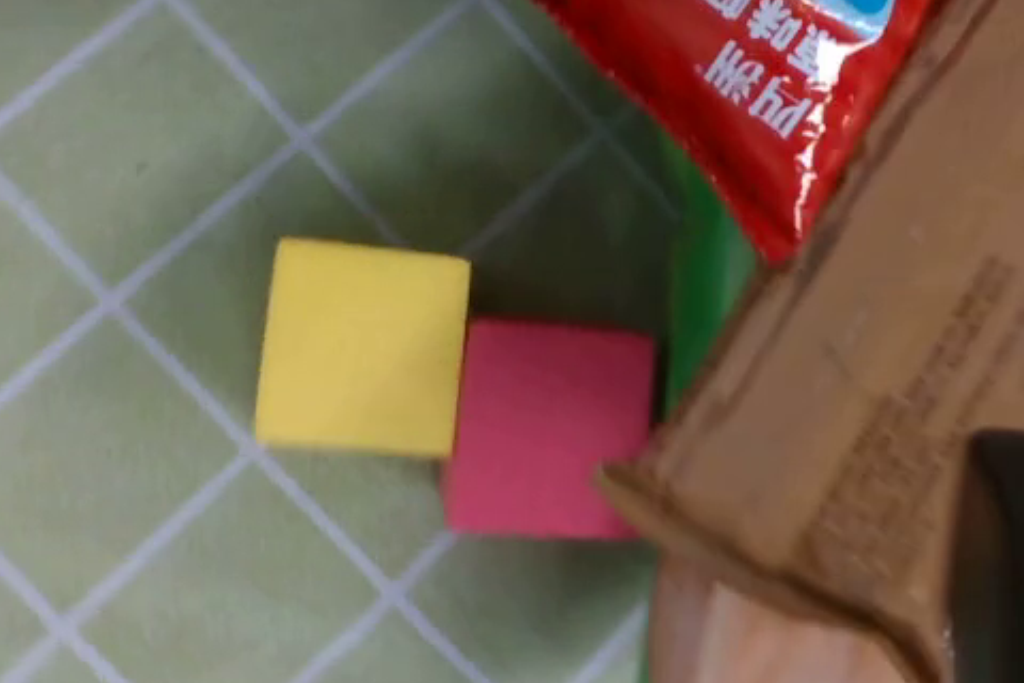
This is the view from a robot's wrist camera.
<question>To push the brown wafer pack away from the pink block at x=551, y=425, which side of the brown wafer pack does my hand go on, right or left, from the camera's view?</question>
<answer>Left.</answer>
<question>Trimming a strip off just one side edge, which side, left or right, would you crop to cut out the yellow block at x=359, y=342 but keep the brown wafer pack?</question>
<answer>Left.</answer>
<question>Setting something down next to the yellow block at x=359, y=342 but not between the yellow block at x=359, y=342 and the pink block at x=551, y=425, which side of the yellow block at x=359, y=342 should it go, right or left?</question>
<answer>Left.</answer>
